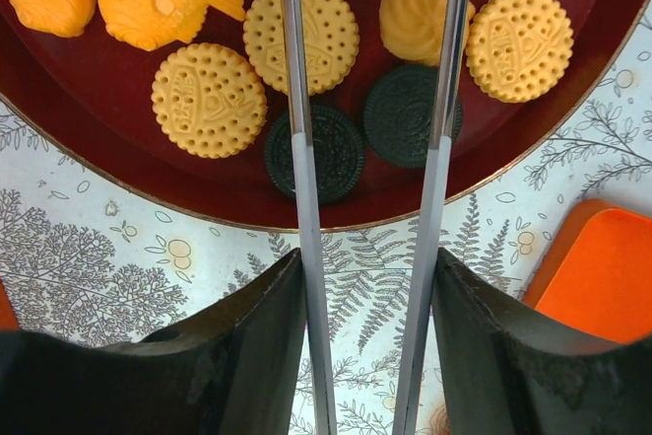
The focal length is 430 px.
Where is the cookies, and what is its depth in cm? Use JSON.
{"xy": [208, 100], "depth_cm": 18.1}
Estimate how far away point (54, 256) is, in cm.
21.0
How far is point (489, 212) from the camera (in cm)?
22.4
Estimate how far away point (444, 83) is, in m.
0.124
